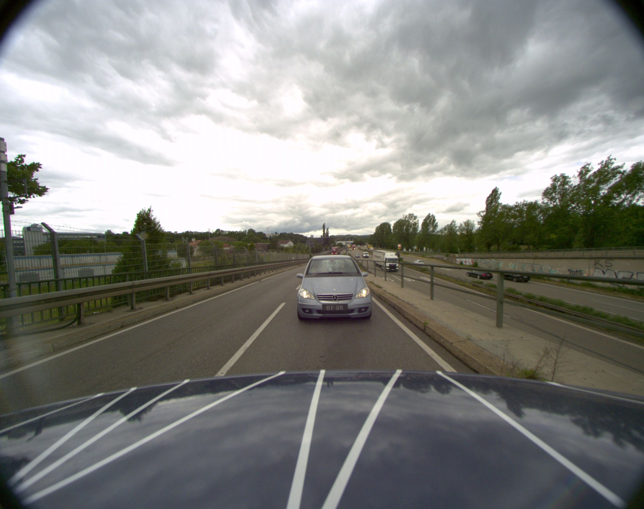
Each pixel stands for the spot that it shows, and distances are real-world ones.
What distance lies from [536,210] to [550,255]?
11600mm

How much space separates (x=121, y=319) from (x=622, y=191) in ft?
212

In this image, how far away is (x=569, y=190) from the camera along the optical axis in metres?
50.2

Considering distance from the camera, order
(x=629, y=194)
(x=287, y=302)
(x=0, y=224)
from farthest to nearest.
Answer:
(x=629, y=194)
(x=287, y=302)
(x=0, y=224)

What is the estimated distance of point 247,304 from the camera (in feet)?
26.5

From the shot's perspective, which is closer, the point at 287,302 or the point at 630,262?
the point at 287,302

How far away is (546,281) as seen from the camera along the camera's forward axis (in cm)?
3380

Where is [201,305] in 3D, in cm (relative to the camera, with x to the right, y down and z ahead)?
(-441, 174, 817)

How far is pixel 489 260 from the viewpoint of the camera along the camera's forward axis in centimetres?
4876

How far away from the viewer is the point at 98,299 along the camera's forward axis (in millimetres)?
5252

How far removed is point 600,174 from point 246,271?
5975cm

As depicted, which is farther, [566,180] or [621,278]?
[566,180]

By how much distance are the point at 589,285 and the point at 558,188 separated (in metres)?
27.4

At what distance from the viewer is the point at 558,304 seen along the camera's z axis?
19192 mm

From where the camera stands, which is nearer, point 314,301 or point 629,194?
point 314,301

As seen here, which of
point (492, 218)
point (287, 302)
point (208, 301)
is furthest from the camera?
point (492, 218)

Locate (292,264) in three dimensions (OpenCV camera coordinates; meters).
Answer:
(-4.96, 1.24, 35.89)

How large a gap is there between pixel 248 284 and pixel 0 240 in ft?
31.0

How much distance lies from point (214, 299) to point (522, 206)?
62485mm

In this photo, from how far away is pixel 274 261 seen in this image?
24.8m

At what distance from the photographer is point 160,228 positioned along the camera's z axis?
11.3m

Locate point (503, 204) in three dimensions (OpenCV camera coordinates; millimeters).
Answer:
(45304, -13202, 56813)

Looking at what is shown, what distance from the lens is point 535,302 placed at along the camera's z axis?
2120 cm
